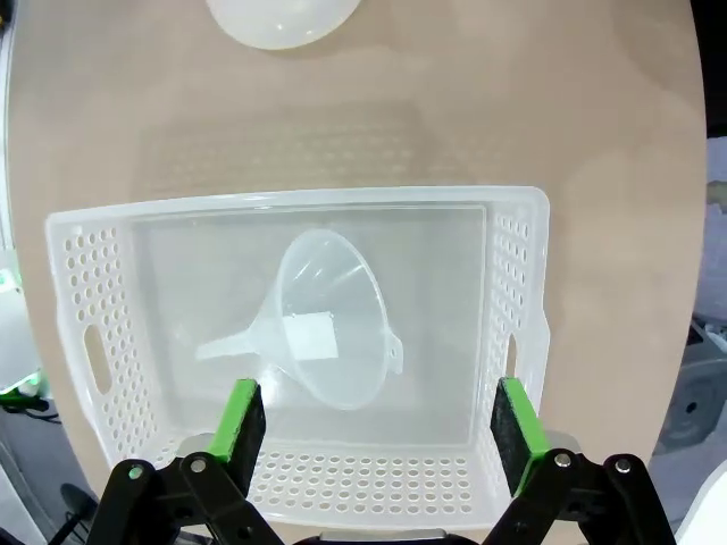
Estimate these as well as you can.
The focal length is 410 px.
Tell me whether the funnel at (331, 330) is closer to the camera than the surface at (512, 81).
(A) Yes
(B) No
B

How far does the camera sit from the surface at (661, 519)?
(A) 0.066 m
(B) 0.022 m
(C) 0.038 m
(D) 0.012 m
A

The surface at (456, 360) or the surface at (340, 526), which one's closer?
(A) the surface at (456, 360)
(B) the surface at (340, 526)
B

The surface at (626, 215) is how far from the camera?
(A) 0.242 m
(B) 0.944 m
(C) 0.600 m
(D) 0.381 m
A

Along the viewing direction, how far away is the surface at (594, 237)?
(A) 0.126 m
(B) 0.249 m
B

